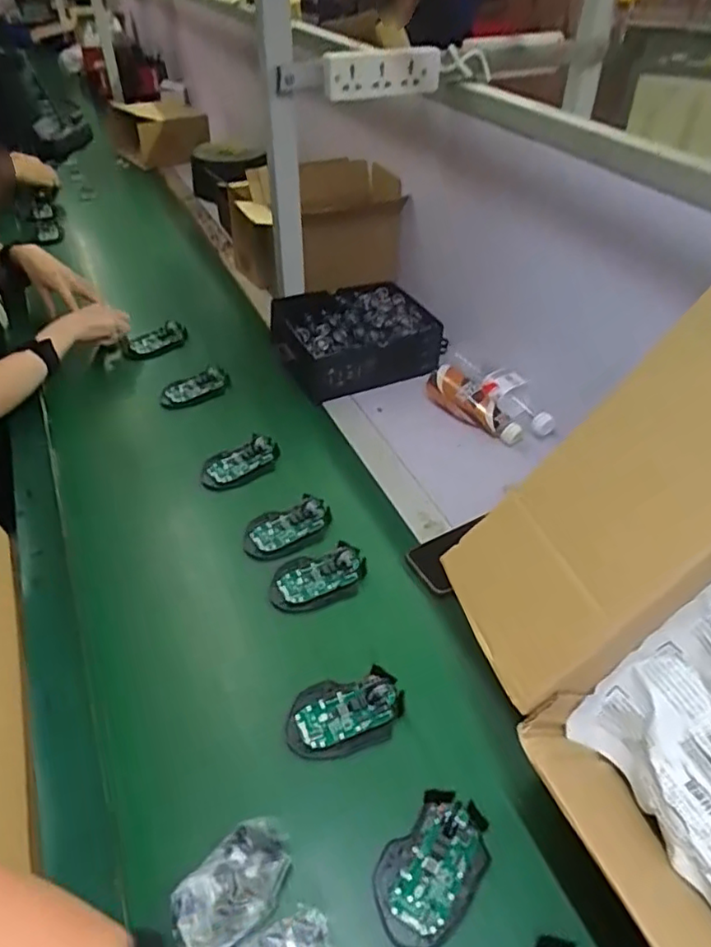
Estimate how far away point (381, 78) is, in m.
0.818
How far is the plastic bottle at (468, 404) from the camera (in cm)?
94.5
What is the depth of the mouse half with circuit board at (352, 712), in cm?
59.7
